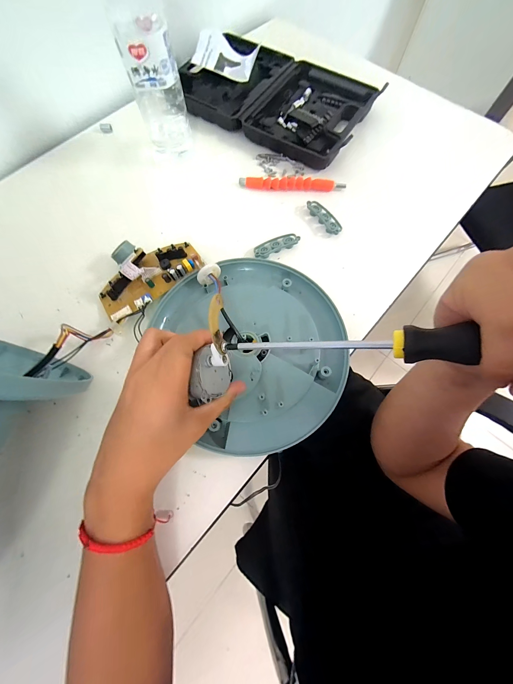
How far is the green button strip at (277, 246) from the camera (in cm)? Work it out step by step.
Opposite edges: (253, 256), (299, 236)
Actual span: about 7.3 cm
Apparent span = sqrt((299 - 253)^2 + (256 - 236)^2) = 50 px
Focal length: about 260 px
Distance = focal length * actual span / apparent span = 260 * 7.3 / 50 = 38.0 cm
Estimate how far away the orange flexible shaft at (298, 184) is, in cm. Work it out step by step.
Opposite edges: (238, 182), (345, 184)
Actual span: about 17.1 cm
Apparent span = sqrt((345 - 238)^2 + (184 - 182)^2) = 107 px
Distance = focal length * actual span / apparent span = 260 * 17.1 / 107 = 41.6 cm
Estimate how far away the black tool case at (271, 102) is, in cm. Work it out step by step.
Opposite edges: (179, 68), (356, 126)
Actual span: about 32.8 cm
Apparent span = sqrt((356 - 179)^2 + (126 - 68)^2) = 186 px
Distance = focal length * actual span / apparent span = 260 * 32.8 / 186 = 45.8 cm
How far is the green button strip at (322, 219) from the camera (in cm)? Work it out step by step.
Opposite edges: (308, 200), (338, 233)
Actual span: about 6.8 cm
Apparent span = sqrt((338 - 308)^2 + (233 - 200)^2) = 45 px
Distance = focal length * actual span / apparent span = 260 * 6.8 / 45 = 39.3 cm
